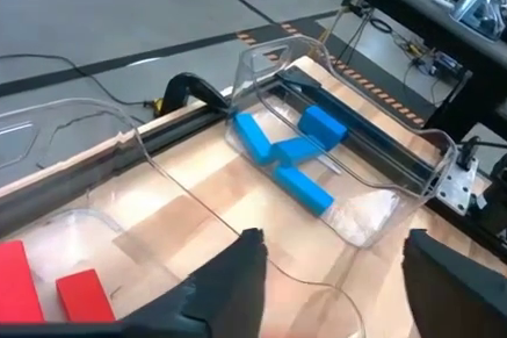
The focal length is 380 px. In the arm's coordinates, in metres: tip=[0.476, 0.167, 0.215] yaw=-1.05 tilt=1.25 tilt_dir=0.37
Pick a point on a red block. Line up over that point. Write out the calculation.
Red block: at (85, 303)
Spot straight below the gripper: below the picture
Offset right in the picture ≈ -0.085 m
Offset up in the picture ≈ 0.068 m
Picture right, in the arm's axes = (cos(yaw), sin(yaw)) = (cos(-1.05), sin(-1.05)) = (0.498, -0.867)
Picture up, in the arm's axes = (-sin(yaw), cos(yaw)) = (0.867, 0.498)
Move = offset right × picture right + offset up × picture up = -0.085 × (0.498, -0.867) + 0.068 × (0.867, 0.498) = (0.017, 0.108) m
Goal = tip + move = (0.476, 0.167) + (0.017, 0.108) = (0.493, 0.275) m
Distance to move = √(0.017² + 0.108²) = 0.109 m
Lined up before the move (within 0.02 m)? 0.109 ≥ 0.02, so no
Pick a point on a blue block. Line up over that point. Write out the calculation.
Blue block: at (304, 189)
Spot straight below the gripper: below the picture
Offset right in the picture ≈ 0.076 m
Offset up in the picture ≈ 0.248 m
Picture right, in the arm's axes = (cos(yaw), sin(yaw)) = (cos(-1.05), sin(-1.05)) = (0.498, -0.867)
Picture up, in the arm's axes = (-sin(yaw), cos(yaw)) = (0.867, 0.498)
Move = offset right × picture right + offset up × picture up = 0.076 × (0.498, -0.867) + 0.248 × (0.867, 0.498) = (0.253, 0.058) m
Goal = tip + move = (0.476, 0.167) + (0.253, 0.058) = (0.729, 0.225) m
Distance to move = √(0.253² + 0.058²) = 0.260 m
Lined up before the move (within 0.02 m)? 0.260 ≥ 0.02, so no
